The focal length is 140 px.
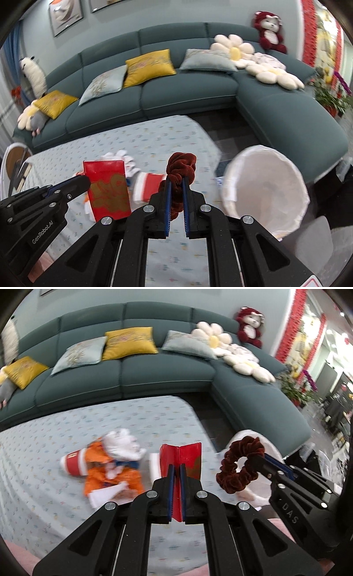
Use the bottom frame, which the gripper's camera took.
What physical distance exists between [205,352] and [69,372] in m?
1.05

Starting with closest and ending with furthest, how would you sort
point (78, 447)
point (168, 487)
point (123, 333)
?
point (168, 487)
point (78, 447)
point (123, 333)

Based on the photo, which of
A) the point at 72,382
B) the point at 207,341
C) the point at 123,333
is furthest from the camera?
the point at 207,341

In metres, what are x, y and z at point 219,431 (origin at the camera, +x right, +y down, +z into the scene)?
(0.349, -0.008, 1.095)

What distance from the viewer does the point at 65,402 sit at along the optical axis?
67.8 cm

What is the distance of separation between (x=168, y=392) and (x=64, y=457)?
85.8 centimetres

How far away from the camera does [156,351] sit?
91.0 centimetres

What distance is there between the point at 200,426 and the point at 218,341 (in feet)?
4.30

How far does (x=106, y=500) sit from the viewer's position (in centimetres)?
23.0

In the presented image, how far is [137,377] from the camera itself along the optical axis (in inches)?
31.68

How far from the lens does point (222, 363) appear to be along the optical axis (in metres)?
1.04

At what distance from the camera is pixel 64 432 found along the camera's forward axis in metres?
0.36

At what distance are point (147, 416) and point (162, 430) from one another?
8.2 centimetres

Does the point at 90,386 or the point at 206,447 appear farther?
the point at 90,386

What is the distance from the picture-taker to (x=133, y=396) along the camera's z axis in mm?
902

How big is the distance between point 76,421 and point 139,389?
0.54 meters

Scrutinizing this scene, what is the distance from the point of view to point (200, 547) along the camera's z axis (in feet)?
0.74

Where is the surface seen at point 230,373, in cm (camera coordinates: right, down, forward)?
(41.7, -46.0, 92.9)

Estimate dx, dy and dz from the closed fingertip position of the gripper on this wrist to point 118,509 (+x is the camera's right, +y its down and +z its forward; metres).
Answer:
(-0.035, 0.012, -0.063)

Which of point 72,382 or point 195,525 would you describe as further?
point 72,382

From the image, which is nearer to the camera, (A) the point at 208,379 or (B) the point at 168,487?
(B) the point at 168,487

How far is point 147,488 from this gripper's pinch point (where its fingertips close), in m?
0.21

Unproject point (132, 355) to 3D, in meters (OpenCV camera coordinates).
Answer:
(-0.338, -0.589, 0.878)

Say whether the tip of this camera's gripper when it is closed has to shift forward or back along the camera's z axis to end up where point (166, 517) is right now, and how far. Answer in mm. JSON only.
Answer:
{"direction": "back", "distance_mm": 66}

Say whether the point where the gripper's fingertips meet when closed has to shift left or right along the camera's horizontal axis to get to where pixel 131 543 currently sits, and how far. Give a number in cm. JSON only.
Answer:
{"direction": "left", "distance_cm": 1.9}

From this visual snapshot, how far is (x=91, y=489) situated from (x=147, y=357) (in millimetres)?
923

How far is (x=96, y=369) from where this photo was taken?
72.6 cm
